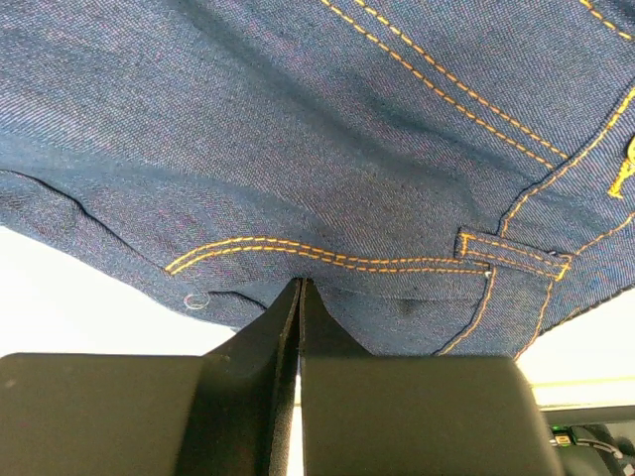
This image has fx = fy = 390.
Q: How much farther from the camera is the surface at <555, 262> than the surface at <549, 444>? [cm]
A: 13.2 cm.
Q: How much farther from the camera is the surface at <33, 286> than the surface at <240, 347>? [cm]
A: 13.1 cm.
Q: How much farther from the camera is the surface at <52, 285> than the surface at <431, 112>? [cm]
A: 8.0 cm.
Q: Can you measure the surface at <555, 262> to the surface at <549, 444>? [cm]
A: 15.5 cm.
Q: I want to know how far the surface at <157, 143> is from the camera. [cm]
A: 13.1 cm.
